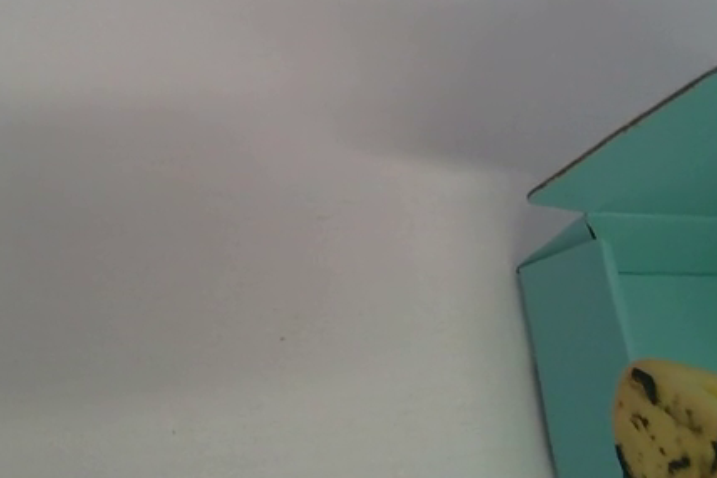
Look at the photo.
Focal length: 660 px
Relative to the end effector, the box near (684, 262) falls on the right.
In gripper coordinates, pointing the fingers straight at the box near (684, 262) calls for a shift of 15cm right and 8cm down.
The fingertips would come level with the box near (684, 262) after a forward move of 14cm.
